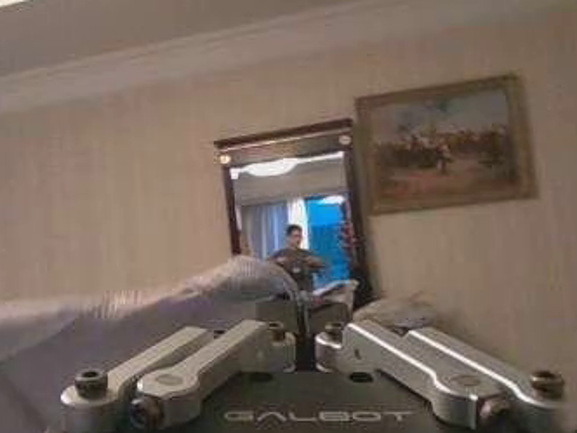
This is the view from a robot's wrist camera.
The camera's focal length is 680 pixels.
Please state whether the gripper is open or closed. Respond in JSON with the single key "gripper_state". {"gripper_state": "closed"}
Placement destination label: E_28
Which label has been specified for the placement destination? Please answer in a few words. E_28
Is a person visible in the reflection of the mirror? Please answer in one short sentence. Yes, a person is visible in the mirror's reflection.
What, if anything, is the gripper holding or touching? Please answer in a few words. Nothing
Measure the width of the framed painting at (445,143) from the image. 0.62 m.
